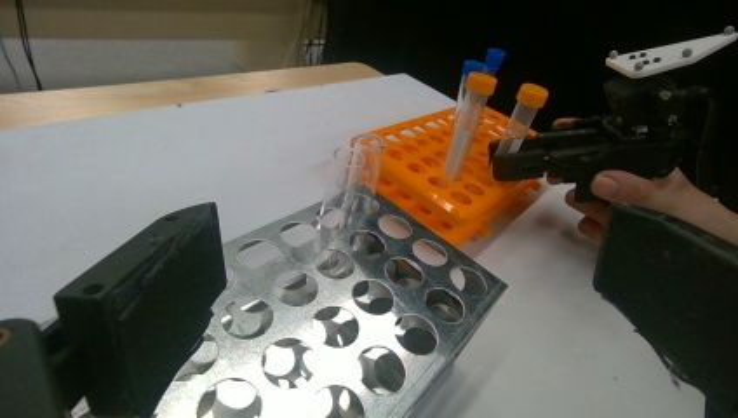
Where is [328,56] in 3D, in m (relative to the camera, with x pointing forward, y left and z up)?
(1.496, 0.161, 0.605)

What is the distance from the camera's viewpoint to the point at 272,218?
0.961 feet

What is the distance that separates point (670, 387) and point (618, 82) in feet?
0.755

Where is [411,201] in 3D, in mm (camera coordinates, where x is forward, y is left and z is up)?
(314, -35, 7)

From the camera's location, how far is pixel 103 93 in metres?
0.410

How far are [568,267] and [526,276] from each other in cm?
5.3

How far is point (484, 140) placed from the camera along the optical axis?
0.395 metres

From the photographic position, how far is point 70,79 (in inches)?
63.72

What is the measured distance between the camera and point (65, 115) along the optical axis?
361mm

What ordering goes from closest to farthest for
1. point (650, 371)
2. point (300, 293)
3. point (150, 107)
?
point (300, 293), point (650, 371), point (150, 107)

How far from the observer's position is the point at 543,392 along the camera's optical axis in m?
0.234

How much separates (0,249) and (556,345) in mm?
355

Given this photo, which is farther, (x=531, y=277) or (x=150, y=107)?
(x=150, y=107)

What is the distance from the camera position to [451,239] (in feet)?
0.968

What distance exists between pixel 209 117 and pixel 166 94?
100 mm

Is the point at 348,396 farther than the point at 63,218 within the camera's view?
No

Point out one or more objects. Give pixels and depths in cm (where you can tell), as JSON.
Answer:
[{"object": "orange rack", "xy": [436, 148], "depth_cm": 34.9}, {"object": "clear glass tube", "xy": [352, 201]}]

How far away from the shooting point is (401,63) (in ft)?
4.700
